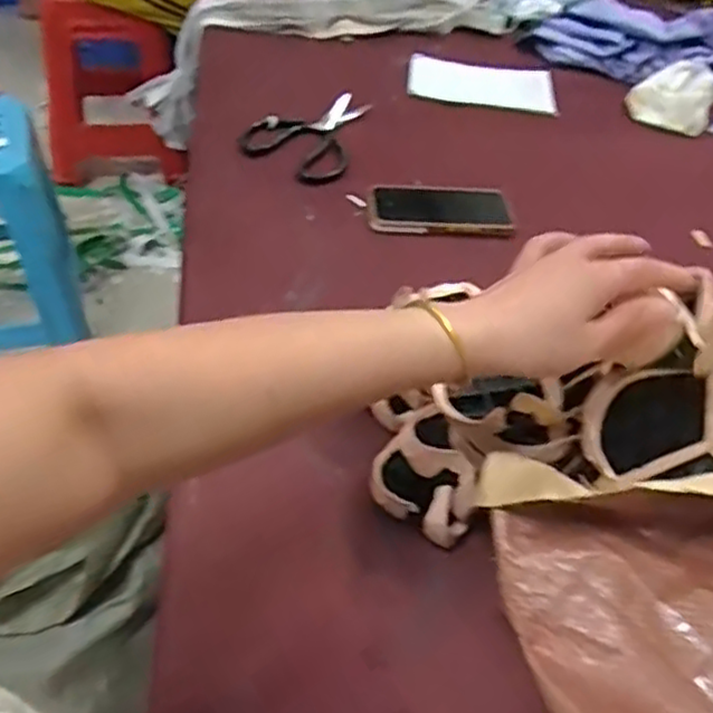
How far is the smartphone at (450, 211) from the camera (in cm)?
86.7
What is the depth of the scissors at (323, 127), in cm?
96.7
